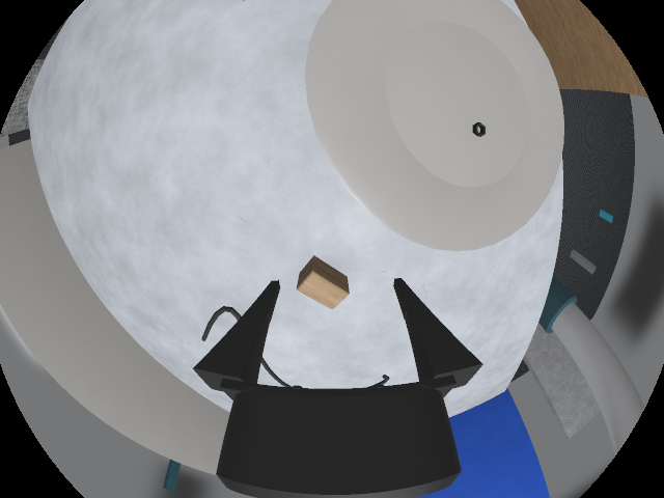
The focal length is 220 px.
Estimate the distance between the camera and pixel (x=411, y=130). I'd say 12.7cm.
camera to the plate at (x=425, y=111) distance pls Close to 12.0cm.
What's the camera depth reading for the nut at (x=481, y=129)? 12.0cm, roughly.
Is pixel (x=131, y=158) more in the foreground than pixel (x=407, y=374)? Write 1 for yes and 0 for no. 1
From the viewpoint of this shot, is the block at (x=323, y=283) under 9.6cm away? Write 1 for yes and 0 for no. 0
